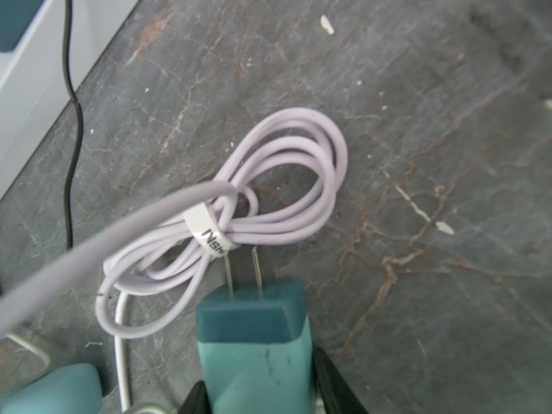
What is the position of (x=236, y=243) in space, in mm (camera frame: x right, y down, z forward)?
(-17, 15, 99)

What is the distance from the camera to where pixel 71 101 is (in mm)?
147

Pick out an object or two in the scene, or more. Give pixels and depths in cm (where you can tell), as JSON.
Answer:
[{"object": "teal charger adapter", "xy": [254, 340], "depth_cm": 7.6}, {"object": "bundled lilac cable", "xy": [261, 200]}]

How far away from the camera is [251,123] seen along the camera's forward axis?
11.5 centimetres

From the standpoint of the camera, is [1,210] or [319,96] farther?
[1,210]

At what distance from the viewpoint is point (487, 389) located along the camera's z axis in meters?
0.093

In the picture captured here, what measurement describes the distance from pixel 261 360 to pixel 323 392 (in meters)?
0.022

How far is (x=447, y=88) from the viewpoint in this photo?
9.3cm

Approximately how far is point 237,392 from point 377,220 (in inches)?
3.16

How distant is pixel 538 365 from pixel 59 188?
26.1 centimetres

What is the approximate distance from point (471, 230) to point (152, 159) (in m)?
0.155

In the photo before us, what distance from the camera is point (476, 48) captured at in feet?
0.298

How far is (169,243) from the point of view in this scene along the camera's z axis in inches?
4.03

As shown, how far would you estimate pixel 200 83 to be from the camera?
121mm

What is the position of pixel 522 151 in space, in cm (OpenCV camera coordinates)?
(8.9, -1.9, 8.8)

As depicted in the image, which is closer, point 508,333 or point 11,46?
point 508,333

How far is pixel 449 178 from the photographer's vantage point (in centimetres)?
9.4

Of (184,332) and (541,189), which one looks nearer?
(541,189)
